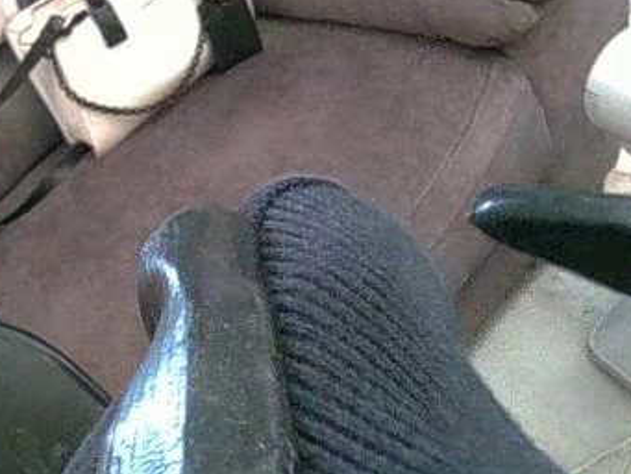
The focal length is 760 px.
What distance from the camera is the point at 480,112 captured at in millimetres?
793

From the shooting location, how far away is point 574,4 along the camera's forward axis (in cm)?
83.9

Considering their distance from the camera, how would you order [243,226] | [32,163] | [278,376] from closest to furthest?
[278,376] → [243,226] → [32,163]

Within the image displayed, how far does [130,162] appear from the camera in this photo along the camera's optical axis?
33.91 inches

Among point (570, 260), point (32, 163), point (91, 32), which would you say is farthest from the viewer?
point (32, 163)

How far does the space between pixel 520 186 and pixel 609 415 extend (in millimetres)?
326

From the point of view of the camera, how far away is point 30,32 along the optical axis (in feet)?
2.680

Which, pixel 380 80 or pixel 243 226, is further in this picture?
pixel 380 80

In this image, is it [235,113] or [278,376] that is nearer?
[278,376]

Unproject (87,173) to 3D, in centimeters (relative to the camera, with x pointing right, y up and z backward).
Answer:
(-27.5, 7.7, -88.1)

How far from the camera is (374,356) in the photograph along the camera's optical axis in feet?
0.219

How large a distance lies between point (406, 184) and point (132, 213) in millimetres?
290

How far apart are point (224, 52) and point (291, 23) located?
0.103 metres

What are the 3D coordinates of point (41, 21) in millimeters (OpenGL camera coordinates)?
(-309, 245, -813)

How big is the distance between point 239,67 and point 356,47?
152 mm

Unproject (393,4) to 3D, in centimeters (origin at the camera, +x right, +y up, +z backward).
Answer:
(8.3, 25.7, -83.9)

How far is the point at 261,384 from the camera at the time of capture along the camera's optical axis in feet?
0.208

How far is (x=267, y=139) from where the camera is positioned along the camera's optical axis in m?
0.810

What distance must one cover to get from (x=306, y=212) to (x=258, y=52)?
893 mm

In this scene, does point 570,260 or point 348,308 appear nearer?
point 348,308

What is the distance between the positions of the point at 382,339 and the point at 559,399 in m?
1.009

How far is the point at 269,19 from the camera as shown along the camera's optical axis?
0.997m

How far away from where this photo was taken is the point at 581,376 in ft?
3.347
